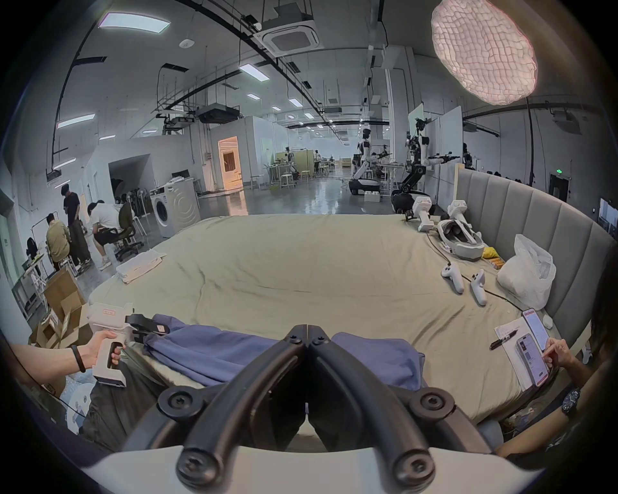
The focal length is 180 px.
(1) What is the depth value of the spot at pixel (187, 193)?
A: 2365 millimetres
B: 729 millimetres
C: 1313 millimetres
Solution: A
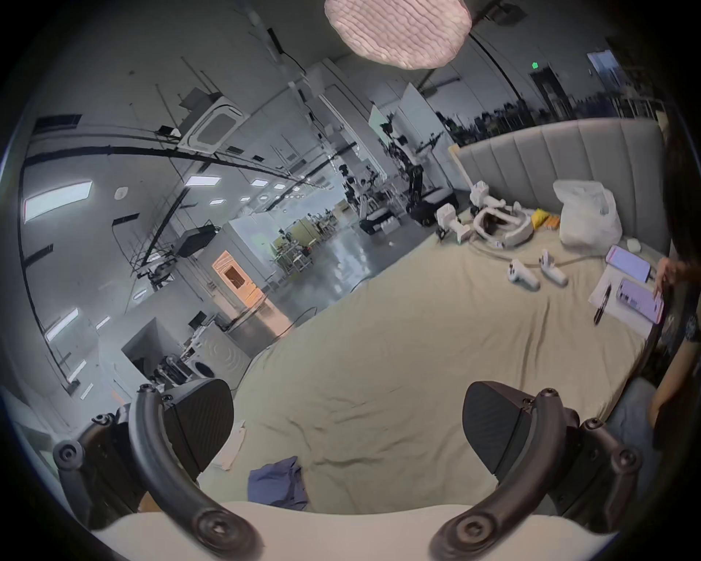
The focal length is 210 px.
(2) What is the depth value of the spot at pixel (276, 134)?
A: 6205 millimetres
B: 1680 millimetres
C: 2597 millimetres
D: 4015 millimetres
Solution: A
